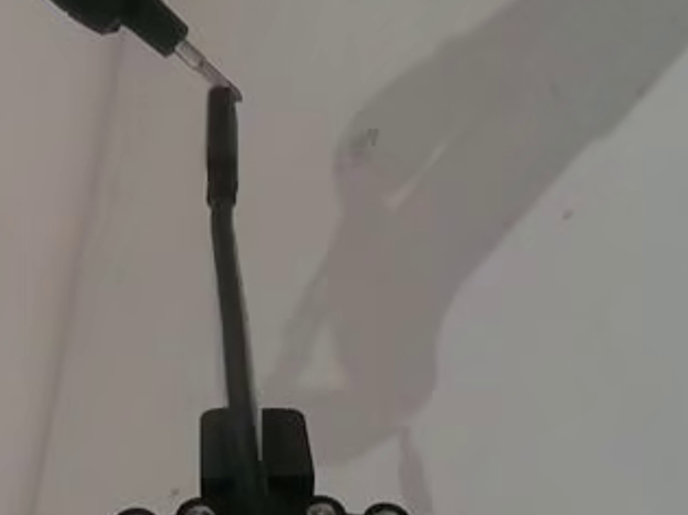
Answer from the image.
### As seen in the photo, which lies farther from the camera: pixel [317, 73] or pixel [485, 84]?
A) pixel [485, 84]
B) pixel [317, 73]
B) pixel [317, 73]

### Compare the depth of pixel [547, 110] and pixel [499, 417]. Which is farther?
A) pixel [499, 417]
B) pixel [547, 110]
B) pixel [547, 110]

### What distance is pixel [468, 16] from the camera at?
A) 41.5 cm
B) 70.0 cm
A) 41.5 cm

